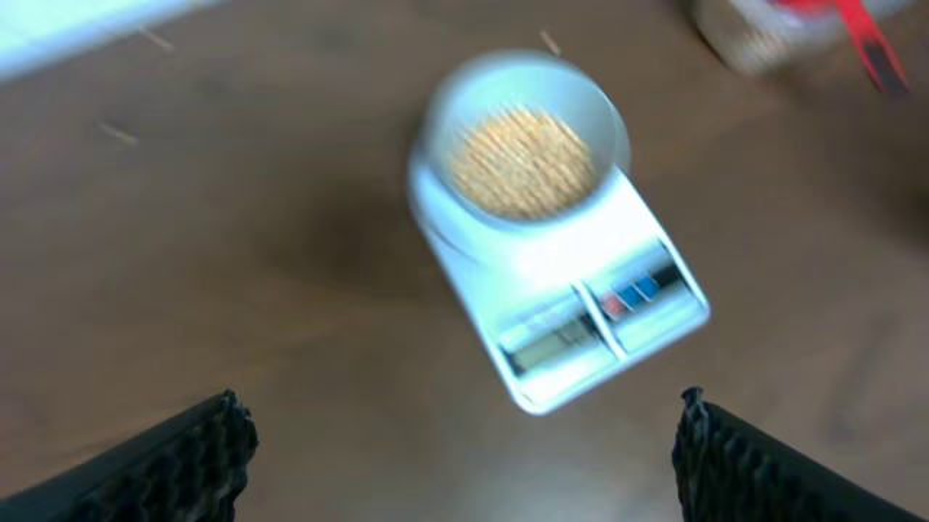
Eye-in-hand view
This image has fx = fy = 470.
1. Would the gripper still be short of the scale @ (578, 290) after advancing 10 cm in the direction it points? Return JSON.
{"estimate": true}
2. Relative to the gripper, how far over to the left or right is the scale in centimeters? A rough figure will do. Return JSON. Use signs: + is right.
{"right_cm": 8}
